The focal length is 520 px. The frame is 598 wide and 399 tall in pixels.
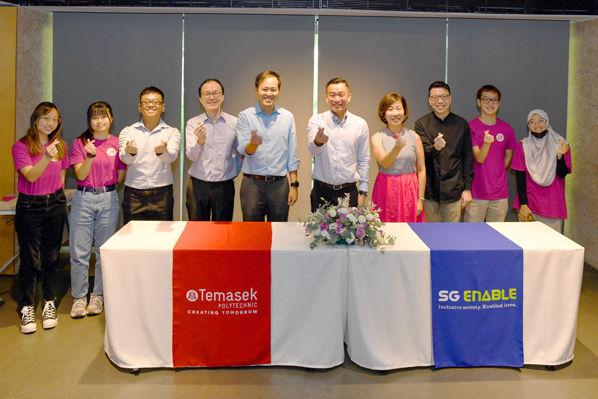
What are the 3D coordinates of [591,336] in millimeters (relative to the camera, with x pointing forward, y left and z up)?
(3980, -2250, -1054)

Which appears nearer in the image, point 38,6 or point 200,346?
point 200,346

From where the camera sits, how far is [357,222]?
3.33m

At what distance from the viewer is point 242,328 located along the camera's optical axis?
3318mm

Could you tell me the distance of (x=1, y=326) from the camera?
4094 millimetres

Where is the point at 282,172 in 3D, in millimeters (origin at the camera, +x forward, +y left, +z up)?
(4465, 140, 233)

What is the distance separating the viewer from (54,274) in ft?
14.0

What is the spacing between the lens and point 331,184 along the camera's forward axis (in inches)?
178

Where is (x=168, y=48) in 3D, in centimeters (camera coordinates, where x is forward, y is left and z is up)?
(562, 141, 164)

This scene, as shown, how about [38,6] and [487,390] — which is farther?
[38,6]

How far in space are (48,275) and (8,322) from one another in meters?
0.47

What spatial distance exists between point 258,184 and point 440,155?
5.58 feet

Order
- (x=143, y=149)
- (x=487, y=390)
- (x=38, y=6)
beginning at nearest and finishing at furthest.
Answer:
1. (x=487, y=390)
2. (x=143, y=149)
3. (x=38, y=6)

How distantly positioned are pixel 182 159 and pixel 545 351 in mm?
4048

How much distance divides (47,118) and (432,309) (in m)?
3.23

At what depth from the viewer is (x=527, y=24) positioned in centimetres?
570

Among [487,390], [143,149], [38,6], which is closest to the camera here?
[487,390]

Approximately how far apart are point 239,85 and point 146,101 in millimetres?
1449

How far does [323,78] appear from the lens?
18.6 ft

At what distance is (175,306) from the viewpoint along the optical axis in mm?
3281

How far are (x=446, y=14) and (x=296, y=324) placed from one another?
12.5 feet

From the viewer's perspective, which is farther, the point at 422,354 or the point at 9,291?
the point at 9,291

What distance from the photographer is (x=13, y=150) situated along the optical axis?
4008 mm
